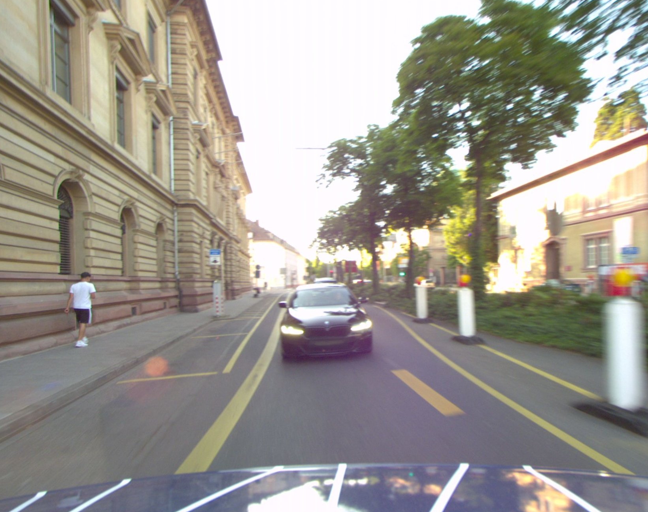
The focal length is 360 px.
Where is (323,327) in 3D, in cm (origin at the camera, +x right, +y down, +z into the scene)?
(2, 134, 658)

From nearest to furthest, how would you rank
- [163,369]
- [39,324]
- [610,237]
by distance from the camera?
[163,369] → [39,324] → [610,237]

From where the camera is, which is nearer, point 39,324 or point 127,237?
point 39,324

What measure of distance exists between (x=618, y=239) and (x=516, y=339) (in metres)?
23.7

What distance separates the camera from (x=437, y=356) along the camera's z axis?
23.2ft

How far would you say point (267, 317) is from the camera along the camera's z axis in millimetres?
16953

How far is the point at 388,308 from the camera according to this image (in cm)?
1763

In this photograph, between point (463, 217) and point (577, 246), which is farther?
point (463, 217)

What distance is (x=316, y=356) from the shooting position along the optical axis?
22.1 ft

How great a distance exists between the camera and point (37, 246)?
8714 millimetres

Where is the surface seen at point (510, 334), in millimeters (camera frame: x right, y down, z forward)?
(4326, 1826, 7950)

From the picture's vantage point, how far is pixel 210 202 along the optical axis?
85.9 feet

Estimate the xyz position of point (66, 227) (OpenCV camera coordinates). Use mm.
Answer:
(-7177, -748, 10632)

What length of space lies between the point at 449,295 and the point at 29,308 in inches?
484

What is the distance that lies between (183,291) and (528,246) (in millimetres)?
31178

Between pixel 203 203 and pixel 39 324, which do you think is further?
pixel 203 203

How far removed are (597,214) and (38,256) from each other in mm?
32472

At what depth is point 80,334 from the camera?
8633 mm

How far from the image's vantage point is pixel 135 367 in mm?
7580

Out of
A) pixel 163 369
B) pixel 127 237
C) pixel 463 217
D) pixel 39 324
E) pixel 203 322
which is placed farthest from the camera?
pixel 463 217

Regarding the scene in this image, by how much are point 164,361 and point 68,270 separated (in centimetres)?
452

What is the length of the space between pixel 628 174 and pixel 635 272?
12.5m

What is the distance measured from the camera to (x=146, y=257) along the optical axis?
1489 centimetres
